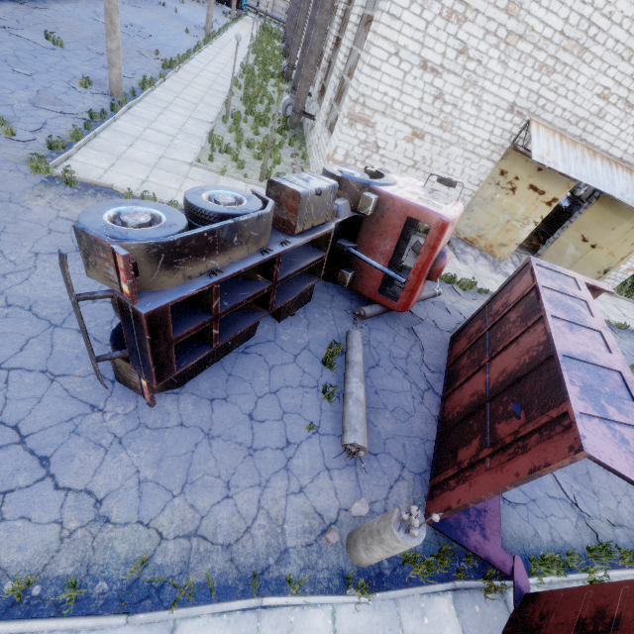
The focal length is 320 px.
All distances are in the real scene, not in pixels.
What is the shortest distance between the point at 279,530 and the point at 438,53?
13.5 m

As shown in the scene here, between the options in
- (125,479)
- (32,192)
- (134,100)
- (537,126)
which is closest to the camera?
(125,479)

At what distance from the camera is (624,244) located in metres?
14.1

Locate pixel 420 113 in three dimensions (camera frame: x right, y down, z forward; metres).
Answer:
(3.68, -7.24, 11.27)

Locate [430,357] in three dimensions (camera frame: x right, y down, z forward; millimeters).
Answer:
(3083, 1091, 8617)

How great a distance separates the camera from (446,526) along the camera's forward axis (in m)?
5.46

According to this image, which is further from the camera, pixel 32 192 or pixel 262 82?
pixel 262 82

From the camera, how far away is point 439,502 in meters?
5.34

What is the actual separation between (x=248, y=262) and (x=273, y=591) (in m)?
4.66

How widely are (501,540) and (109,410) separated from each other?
277 inches

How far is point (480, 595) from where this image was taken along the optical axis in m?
5.03

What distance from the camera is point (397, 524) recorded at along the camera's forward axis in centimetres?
398

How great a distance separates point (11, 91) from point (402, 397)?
51.6ft

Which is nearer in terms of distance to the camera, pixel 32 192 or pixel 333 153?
pixel 32 192

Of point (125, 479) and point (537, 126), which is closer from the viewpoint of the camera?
point (125, 479)

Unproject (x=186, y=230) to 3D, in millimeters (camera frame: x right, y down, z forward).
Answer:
(-1793, -1193, 4363)

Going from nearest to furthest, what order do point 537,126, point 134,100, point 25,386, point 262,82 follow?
point 25,386 → point 537,126 → point 134,100 → point 262,82

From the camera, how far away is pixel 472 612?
4.82 m

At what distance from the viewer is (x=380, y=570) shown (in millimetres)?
4789

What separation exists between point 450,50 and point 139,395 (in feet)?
42.8

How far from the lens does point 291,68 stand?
25.8 meters

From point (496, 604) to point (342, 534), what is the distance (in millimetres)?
2719

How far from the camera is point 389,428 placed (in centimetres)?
661
